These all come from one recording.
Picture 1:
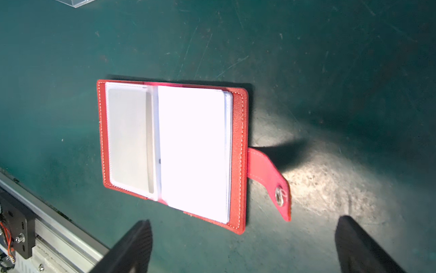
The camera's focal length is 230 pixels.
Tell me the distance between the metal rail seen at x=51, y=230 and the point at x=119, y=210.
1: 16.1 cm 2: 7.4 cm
1
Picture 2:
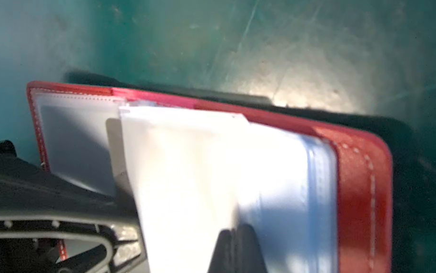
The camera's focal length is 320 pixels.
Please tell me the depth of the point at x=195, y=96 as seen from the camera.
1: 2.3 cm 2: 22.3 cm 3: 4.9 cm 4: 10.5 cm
4
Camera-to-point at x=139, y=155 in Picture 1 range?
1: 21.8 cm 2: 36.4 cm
1
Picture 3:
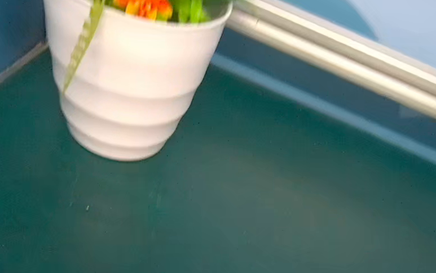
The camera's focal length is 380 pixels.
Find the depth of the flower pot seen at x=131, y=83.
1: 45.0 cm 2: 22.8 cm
2
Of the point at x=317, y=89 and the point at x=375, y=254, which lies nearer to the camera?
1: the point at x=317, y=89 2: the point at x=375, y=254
2
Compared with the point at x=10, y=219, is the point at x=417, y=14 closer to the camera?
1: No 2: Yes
1
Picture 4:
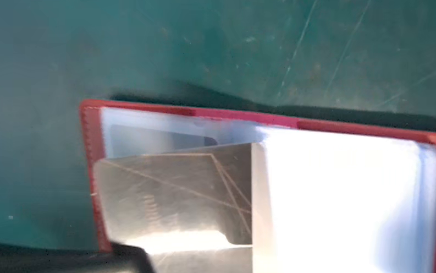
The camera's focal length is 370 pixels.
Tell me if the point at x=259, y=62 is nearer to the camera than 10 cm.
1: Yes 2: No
2
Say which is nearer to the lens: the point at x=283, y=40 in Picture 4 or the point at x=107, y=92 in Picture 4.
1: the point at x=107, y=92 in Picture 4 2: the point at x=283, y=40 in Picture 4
2
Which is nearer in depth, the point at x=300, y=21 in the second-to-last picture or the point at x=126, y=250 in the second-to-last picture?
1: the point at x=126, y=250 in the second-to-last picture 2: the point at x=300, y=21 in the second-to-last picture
1
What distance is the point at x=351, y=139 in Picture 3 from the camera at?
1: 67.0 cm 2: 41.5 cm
2
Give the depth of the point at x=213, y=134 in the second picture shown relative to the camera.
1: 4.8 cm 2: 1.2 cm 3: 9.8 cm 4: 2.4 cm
3
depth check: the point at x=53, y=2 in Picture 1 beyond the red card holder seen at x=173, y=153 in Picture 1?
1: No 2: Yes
2
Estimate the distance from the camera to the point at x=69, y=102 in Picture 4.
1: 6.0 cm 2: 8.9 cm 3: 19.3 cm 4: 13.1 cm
3
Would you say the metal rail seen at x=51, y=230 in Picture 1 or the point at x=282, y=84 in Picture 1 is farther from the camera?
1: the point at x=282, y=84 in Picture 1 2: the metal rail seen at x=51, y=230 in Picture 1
2
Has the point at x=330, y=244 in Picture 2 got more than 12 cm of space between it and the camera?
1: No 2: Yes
1
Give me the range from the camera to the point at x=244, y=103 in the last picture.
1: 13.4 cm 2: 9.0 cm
1
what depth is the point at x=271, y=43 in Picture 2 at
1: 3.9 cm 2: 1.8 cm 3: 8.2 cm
3
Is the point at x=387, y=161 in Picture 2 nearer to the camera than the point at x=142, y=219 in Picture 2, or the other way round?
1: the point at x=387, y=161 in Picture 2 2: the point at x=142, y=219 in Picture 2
1
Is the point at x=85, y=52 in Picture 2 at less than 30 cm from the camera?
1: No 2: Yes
2
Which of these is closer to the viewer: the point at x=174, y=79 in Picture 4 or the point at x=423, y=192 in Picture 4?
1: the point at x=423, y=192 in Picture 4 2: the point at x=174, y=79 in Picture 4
1
